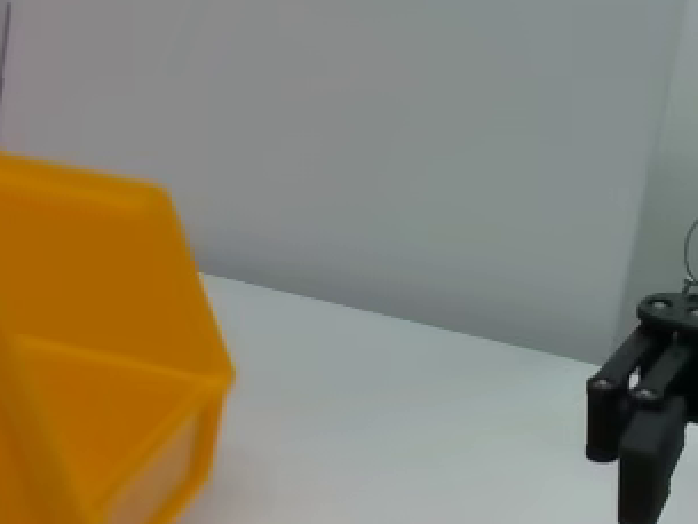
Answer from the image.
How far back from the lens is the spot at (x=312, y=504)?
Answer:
54.2 centimetres
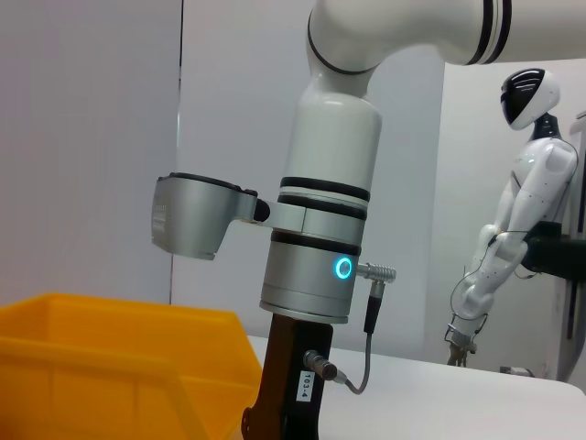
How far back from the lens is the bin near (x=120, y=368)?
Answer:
36.8 centimetres
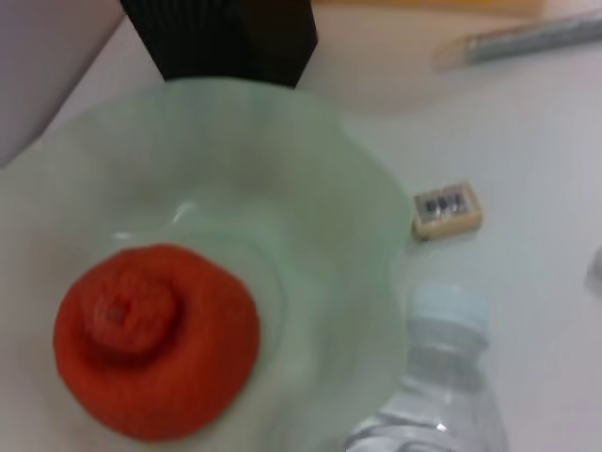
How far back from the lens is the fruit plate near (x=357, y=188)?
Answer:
25.7 centimetres
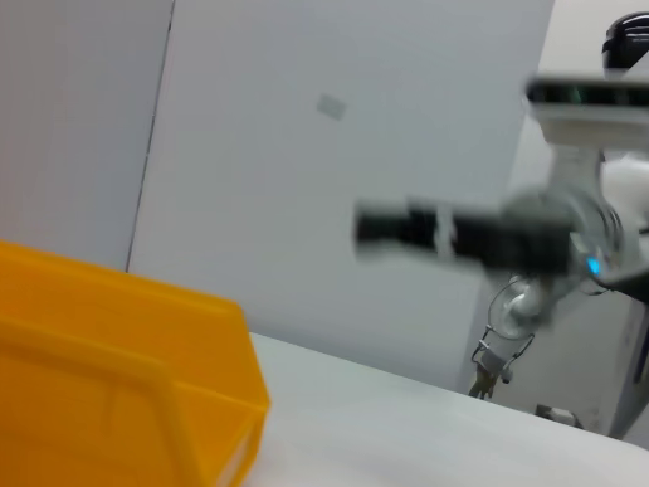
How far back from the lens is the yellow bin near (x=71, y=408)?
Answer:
37.6 centimetres
